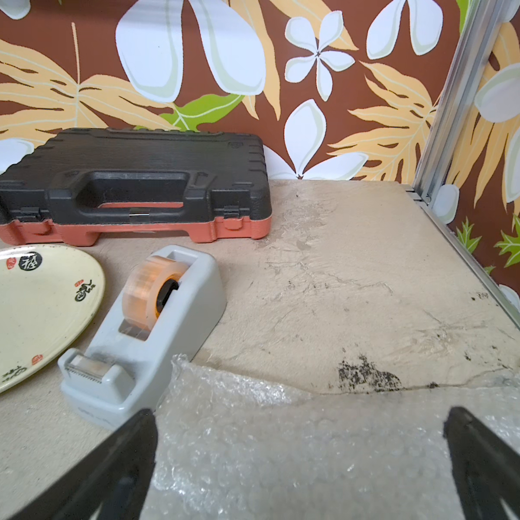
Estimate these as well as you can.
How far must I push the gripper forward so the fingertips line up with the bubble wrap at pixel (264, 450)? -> approximately 4.7 cm
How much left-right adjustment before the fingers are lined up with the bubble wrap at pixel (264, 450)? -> left by 2.1 cm
